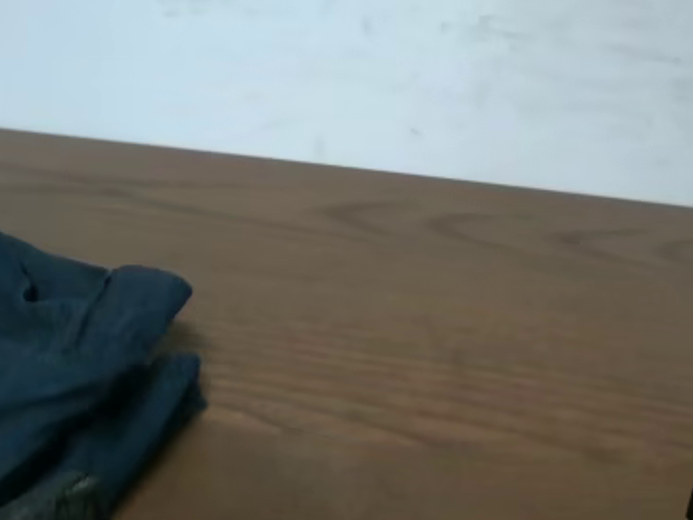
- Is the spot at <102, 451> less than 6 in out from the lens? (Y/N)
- N
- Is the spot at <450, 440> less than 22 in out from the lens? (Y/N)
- Y
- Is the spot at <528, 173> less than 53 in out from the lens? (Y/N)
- Y
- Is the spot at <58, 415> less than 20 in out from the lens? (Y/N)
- Y
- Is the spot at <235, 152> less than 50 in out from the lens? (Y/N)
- Y
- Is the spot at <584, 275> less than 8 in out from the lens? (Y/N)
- N
